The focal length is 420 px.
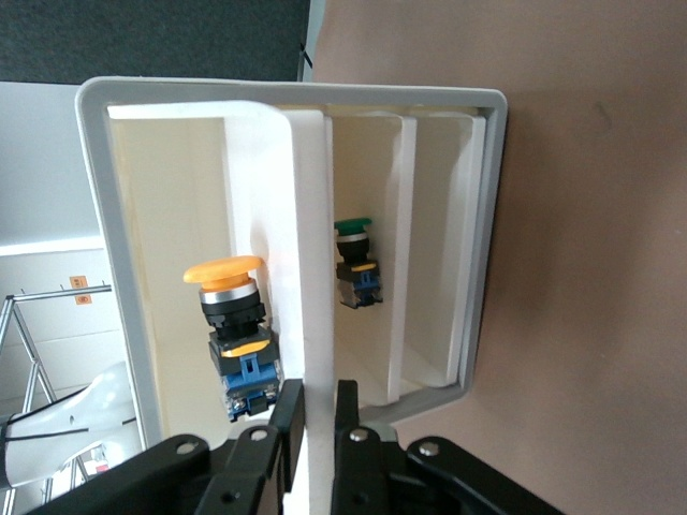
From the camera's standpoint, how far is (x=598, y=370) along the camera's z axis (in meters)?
0.283

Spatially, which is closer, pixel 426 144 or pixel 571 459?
pixel 571 459

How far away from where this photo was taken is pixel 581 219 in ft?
0.926

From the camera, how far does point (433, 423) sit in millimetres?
478

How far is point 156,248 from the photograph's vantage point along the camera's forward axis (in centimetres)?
29.8

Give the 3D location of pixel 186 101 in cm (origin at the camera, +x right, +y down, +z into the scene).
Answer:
(-8.7, -8.8, 22.5)

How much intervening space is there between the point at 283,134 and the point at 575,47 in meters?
0.237

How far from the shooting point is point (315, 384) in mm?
153

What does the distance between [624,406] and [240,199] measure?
284 mm

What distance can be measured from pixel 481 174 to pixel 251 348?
23.4cm

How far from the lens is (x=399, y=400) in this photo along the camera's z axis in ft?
1.282

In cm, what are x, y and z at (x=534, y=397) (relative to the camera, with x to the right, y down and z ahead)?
(15.3, 11.1, 33.8)

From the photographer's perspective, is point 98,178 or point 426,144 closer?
point 98,178

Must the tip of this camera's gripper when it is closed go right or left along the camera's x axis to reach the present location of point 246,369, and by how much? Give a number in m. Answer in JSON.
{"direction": "left", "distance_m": 0.041}

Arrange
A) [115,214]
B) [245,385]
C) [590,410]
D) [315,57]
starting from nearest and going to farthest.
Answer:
[245,385] < [115,214] < [590,410] < [315,57]

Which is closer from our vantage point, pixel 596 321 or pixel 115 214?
pixel 115 214

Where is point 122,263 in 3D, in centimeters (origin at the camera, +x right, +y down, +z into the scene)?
(-13.0, 0.1, 24.0)

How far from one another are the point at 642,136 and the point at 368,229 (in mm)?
209

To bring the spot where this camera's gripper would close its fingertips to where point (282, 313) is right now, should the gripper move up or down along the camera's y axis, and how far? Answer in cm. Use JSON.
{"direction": "up", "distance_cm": 3.9}

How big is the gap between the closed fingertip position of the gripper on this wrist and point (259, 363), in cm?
6.0

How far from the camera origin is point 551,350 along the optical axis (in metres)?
0.318

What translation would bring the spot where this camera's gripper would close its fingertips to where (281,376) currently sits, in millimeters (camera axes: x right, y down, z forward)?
(-23, -4, 49)

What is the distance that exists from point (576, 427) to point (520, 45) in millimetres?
288

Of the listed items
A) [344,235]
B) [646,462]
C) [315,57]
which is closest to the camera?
[646,462]

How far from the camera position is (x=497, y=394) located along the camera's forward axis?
376mm

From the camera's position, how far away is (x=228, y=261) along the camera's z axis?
0.222m

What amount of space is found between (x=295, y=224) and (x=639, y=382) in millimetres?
249
